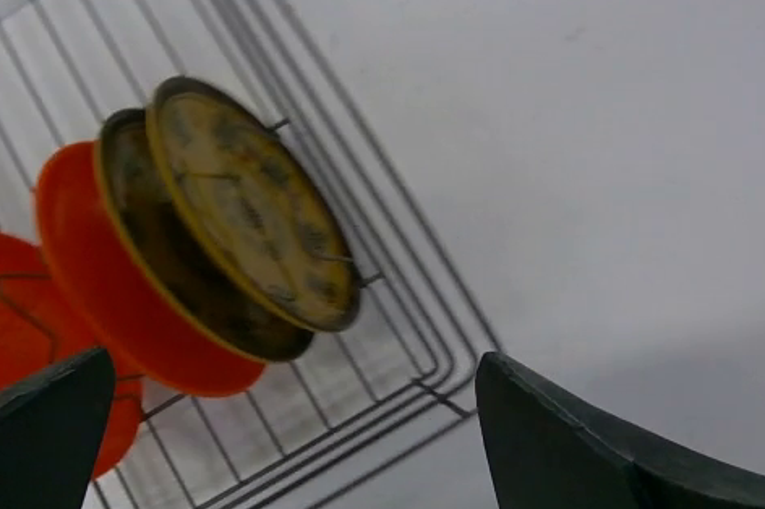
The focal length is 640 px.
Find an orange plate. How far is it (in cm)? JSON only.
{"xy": [133, 321], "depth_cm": 27.8}
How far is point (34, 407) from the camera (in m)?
0.11
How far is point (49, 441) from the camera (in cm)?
11.6
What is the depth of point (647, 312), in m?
0.36
